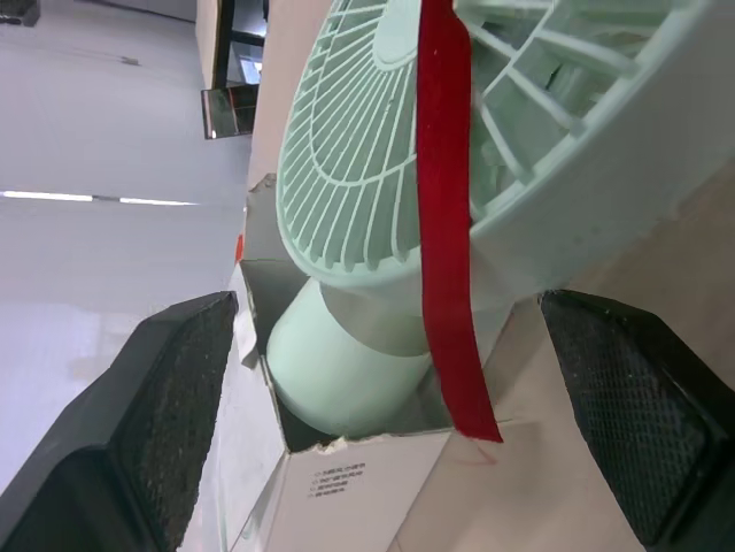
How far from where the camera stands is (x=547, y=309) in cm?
9.5

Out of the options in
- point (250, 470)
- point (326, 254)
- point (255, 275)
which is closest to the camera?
point (326, 254)

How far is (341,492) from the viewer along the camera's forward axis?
20.9cm

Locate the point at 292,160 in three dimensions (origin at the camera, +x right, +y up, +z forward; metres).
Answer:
(-0.027, 0.043, 0.167)

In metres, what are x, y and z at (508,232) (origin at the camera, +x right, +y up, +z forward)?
(0.024, 0.007, 0.076)

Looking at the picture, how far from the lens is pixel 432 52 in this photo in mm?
79

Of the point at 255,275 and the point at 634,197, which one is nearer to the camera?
the point at 634,197

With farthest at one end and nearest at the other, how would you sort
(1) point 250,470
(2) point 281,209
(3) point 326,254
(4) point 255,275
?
(4) point 255,275 → (1) point 250,470 → (2) point 281,209 → (3) point 326,254

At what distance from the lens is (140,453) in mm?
57

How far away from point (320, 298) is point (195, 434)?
11.5 centimetres

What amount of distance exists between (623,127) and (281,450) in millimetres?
162

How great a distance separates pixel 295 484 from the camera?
0.623ft

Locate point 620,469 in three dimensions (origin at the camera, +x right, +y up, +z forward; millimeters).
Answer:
(41, -31, 73)

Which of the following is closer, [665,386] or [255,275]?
[665,386]

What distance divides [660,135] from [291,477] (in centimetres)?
17.5

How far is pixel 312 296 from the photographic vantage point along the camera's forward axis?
19.3 centimetres

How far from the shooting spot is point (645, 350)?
0.066 m

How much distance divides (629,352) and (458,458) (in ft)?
0.556

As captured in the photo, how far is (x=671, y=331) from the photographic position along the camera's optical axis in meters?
0.070

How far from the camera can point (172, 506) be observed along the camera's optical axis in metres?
0.065

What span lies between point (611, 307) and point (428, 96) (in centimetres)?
4.7

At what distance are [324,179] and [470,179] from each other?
7.0 cm

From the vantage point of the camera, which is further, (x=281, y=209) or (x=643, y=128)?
(x=281, y=209)
